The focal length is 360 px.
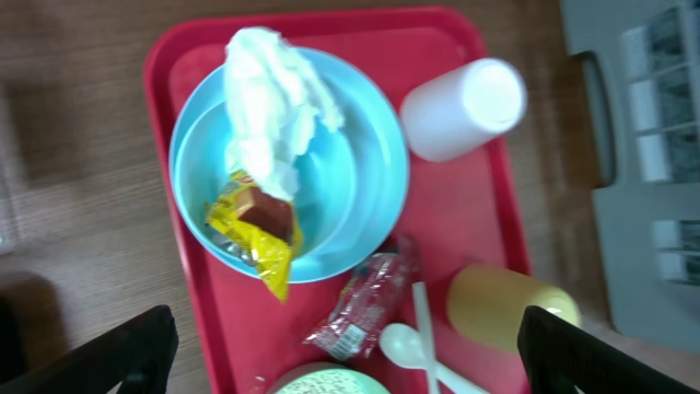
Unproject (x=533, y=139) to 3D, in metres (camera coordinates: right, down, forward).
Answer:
(0.192, -0.062, 0.371)

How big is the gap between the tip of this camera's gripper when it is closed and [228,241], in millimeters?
152

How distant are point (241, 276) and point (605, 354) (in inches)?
10.00

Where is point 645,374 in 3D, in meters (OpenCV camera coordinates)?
(0.050, 0.030, 0.060)

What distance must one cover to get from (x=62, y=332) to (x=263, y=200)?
176mm

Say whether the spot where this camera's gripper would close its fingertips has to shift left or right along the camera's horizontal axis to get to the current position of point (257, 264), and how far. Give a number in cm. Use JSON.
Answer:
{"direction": "left", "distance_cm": 5.4}

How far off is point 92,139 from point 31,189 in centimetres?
5.2

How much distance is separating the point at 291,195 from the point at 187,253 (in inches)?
3.71

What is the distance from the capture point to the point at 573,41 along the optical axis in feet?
1.258

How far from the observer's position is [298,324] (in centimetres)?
29.0

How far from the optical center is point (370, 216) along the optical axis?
301 mm

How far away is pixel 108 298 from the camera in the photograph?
0.837 feet

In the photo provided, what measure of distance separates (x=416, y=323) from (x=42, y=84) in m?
0.344

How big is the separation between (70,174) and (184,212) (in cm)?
10.4

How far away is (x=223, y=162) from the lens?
0.265m

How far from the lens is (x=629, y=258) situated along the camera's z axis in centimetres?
36.7

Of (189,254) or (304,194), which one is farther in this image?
(304,194)

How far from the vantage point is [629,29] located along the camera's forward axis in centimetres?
33.4

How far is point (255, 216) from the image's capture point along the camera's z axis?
21.4 centimetres

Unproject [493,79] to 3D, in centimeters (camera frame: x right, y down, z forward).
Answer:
(10.3, -8.5, 25.3)

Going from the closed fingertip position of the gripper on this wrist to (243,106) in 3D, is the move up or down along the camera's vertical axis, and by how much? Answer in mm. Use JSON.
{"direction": "up", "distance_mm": 88}

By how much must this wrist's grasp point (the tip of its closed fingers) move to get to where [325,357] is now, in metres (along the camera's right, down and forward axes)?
(-0.020, 0.098, 0.198)

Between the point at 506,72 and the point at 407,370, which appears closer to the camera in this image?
the point at 506,72

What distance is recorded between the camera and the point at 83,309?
0.250 m
